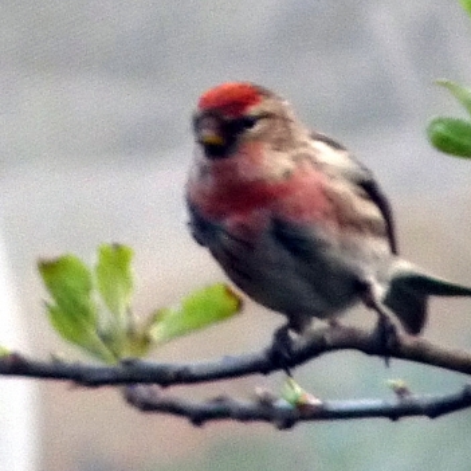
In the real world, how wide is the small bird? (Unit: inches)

2.1

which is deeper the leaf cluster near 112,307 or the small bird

small bird

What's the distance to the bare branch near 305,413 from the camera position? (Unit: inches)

16.4

